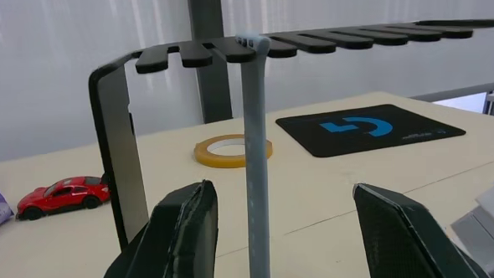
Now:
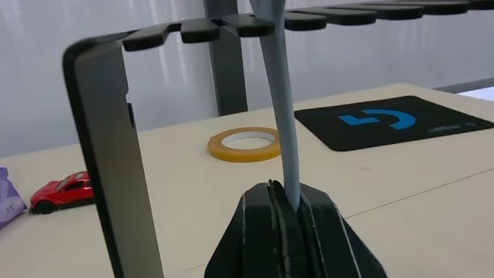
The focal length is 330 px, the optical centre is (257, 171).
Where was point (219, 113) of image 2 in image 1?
[205, 120]
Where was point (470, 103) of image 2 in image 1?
[443, 112]
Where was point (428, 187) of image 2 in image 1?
[402, 191]
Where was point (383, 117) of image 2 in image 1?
[363, 125]
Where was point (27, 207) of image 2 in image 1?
[14, 213]
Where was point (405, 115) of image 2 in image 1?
[383, 123]
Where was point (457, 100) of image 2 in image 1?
[431, 108]
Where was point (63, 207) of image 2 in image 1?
[51, 213]
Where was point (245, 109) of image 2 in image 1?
[230, 116]
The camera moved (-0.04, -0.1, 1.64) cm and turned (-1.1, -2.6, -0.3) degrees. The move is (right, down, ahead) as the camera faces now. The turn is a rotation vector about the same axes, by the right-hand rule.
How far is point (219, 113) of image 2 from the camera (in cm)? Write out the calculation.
In image 1: (205, 120)
Lens distortion: small
Corrected for the turn = (205, 120) rotated by (1.1, 2.6, 0.3) degrees = (220, 114)
Parallax in x = 220 − 219 = 1 px, too small to triangulate
Depth by eye ≈ 79.5 cm
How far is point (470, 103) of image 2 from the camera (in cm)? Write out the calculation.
In image 1: (443, 112)
Lens distortion: small
Corrected for the turn = (443, 112) rotated by (1.1, 2.6, 0.3) degrees = (464, 105)
Parallax in x = 464 − 470 = -6 px, too small to triangulate
Depth by eye ≈ 59.1 cm
